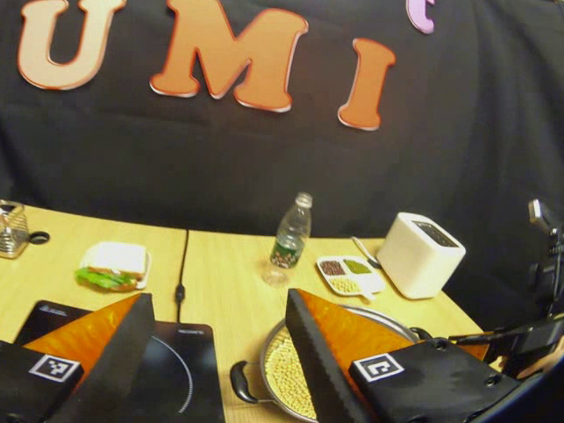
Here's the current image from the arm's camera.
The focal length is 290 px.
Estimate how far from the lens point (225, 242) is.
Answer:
Around 74.2 cm.
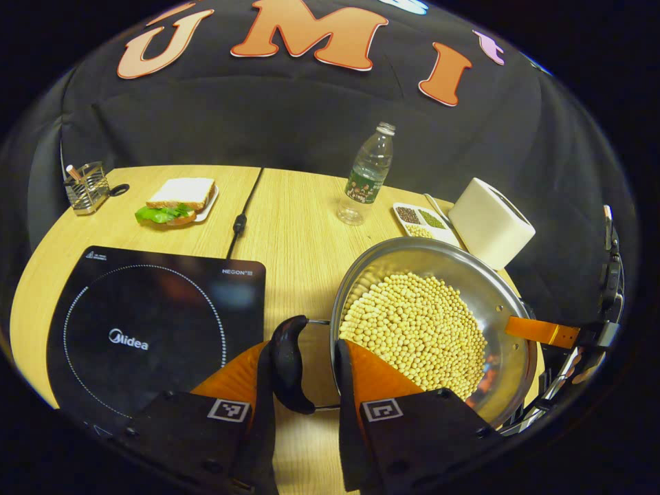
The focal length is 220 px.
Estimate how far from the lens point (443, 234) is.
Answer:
Around 50.4 cm.
